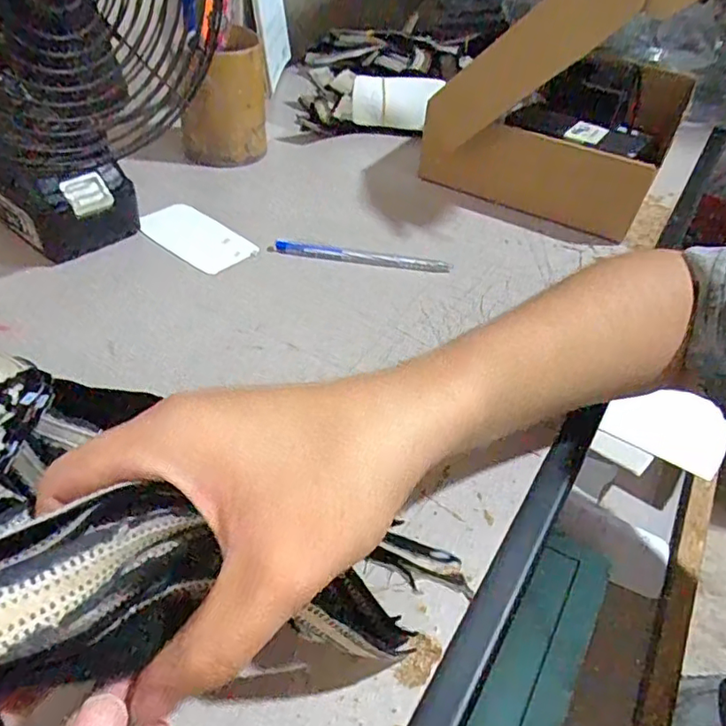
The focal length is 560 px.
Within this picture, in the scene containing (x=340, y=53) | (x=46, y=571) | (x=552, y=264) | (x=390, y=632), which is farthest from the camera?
(x=340, y=53)

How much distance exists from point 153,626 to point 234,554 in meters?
0.036

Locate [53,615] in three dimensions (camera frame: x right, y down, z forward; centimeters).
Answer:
(-8.0, 6.5, 14.5)

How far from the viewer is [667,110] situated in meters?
0.721

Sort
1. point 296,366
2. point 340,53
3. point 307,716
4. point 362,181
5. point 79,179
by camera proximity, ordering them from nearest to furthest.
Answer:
point 307,716 < point 296,366 < point 79,179 < point 362,181 < point 340,53

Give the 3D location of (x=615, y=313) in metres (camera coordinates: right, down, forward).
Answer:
(0.127, -0.025, 0.283)

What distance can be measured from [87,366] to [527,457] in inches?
10.49

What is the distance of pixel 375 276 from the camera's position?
17.11 inches

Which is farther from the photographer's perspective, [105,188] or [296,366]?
[105,188]

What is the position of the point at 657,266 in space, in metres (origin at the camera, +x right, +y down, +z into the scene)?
(0.164, -0.054, 0.314)

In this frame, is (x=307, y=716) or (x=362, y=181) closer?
(x=307, y=716)

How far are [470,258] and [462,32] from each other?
56.0cm

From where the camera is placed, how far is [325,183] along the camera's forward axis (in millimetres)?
529

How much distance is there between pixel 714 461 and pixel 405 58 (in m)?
0.562

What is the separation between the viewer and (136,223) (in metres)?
0.437

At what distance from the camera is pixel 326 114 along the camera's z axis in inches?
24.47

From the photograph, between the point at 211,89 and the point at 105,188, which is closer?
the point at 105,188

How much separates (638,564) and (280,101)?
64.0 centimetres

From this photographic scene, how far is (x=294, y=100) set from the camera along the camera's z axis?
27.39 inches

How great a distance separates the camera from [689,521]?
16.92 inches

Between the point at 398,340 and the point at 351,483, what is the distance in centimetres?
22.1

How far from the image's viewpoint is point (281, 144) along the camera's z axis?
0.595 metres

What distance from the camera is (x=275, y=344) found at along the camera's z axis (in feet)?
1.207
